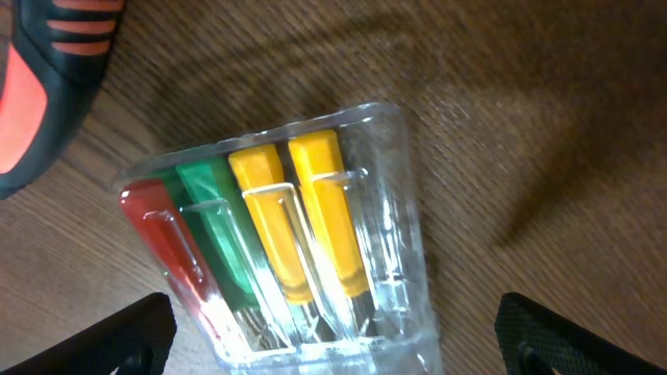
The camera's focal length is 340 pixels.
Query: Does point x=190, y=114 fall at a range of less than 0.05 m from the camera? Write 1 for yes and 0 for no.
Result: 0
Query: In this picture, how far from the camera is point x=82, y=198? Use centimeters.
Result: 10.6 cm
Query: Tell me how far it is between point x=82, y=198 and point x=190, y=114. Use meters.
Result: 0.049 m
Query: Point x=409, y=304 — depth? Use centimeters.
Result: 11.5 cm
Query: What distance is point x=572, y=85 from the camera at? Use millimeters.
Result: 82 mm
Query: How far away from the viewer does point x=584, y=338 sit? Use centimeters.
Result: 6.6 cm
